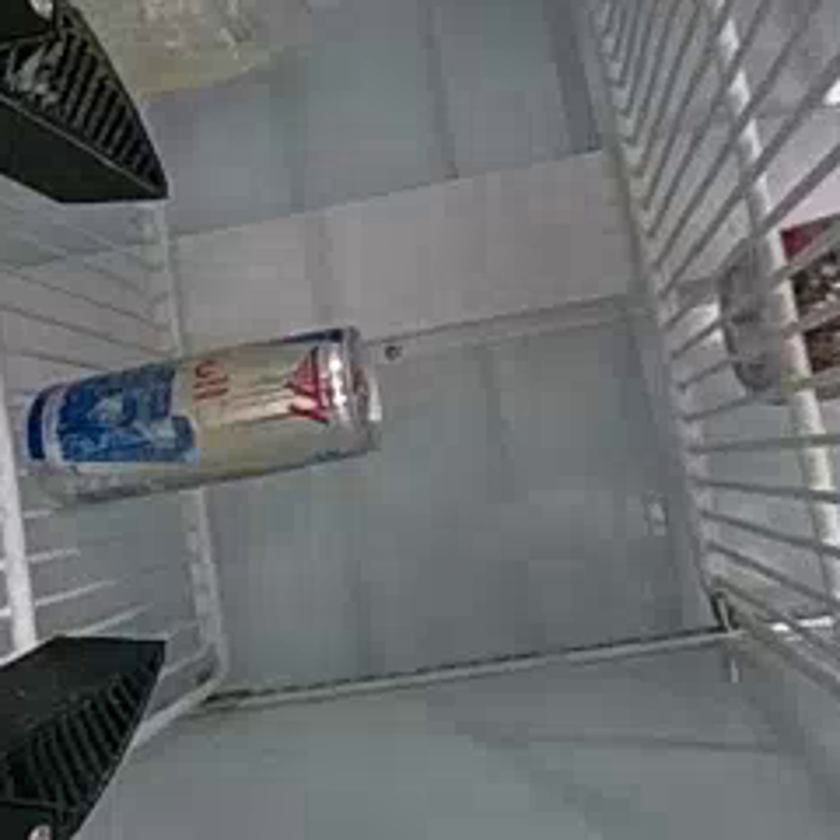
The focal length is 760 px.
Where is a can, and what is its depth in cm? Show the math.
Location: (257, 411)
Opposite edges: (190, 359), (213, 482)
Apparent span = √((213 - 190)² + (482 - 359)²) = 125 px
True span ≈ 4.9 cm
Distance = focal length · true span / apparent span = 760 · 4.9 / 125 = 29.8 cm
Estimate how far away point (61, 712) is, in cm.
13.2
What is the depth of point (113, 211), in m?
0.46
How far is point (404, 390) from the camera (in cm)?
45.7
